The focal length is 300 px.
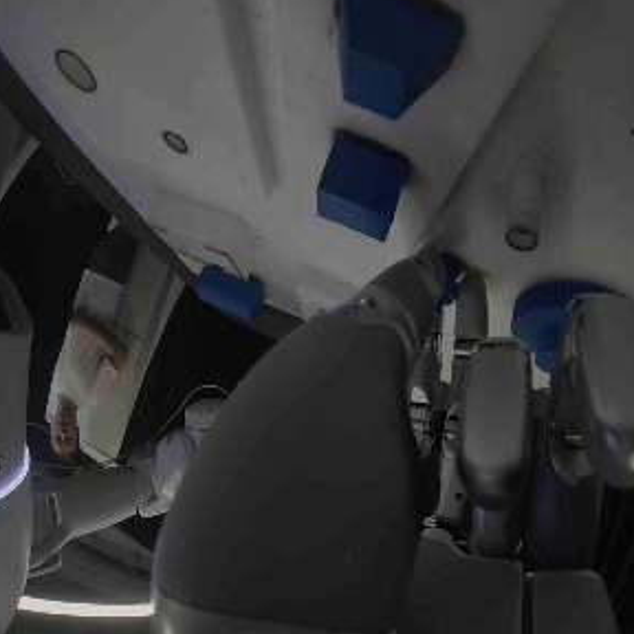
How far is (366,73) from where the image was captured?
0.136ft

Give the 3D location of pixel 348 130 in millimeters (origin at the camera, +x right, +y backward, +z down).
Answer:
(8, -76, -41)

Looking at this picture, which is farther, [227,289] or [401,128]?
[227,289]

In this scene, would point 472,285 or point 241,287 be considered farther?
point 241,287

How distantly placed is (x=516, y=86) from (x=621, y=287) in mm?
77

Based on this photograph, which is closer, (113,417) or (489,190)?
(489,190)

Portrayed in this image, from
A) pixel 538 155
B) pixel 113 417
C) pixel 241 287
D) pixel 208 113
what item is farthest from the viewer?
pixel 113 417

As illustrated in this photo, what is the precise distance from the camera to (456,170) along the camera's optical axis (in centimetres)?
7.0

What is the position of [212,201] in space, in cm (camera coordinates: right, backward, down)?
(-6.3, -17.0, -5.5)

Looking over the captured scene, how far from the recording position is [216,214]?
0.18 m

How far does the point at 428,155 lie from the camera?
71mm

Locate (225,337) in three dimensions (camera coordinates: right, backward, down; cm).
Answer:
(-41.4, -131.8, 7.0)

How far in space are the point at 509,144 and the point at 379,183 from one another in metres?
0.04

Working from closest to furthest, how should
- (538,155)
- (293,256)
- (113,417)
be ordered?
(538,155), (293,256), (113,417)

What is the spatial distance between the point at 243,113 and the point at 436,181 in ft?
0.20

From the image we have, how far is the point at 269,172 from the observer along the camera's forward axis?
0.12 meters

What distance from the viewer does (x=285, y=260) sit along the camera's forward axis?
209 mm

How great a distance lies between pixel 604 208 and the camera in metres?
0.06

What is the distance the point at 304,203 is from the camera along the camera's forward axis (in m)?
0.12

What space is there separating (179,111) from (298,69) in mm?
54

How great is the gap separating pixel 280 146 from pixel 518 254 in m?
0.10

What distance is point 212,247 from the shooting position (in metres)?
0.17

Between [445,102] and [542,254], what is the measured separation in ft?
0.21
